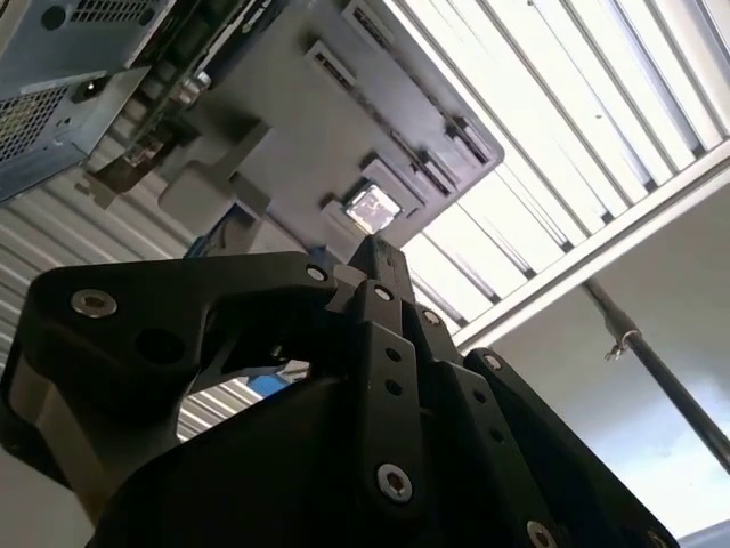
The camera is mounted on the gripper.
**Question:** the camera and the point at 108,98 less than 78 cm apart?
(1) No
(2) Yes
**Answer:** (2)

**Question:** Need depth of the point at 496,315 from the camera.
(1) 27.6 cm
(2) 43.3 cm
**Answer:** (2)

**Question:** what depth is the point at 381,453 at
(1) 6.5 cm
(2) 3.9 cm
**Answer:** (1)

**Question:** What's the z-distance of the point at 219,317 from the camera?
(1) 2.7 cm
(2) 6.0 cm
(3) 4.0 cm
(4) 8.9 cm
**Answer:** (4)

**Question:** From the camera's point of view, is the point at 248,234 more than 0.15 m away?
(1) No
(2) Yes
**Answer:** (2)

